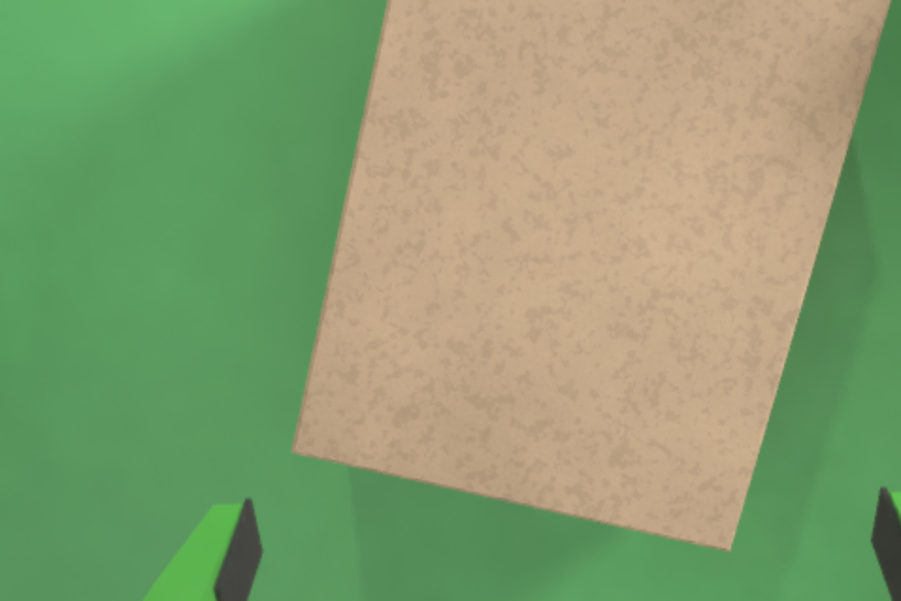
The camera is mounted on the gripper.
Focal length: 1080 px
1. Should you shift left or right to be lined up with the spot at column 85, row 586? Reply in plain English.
To center on the spot at column 85, row 586, the arm must translate left.
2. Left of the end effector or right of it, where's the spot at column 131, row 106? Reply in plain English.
Relative to the gripper, the spot at column 131, row 106 is on the left.
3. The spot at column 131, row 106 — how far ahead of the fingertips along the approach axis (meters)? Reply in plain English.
The approach-axis offset between the TCP and the spot at column 131, row 106 is 0.130 meters.
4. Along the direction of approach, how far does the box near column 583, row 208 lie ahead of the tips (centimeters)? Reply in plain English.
In the pointing direction, the distance still to close between the jaws and the box near column 583, row 208 is 7.8 centimeters.
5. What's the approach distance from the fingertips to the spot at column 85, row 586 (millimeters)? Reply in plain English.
Depth-wise, along the approach, the spot at column 85, row 586 lies in front of the fingers by 89 millimeters.
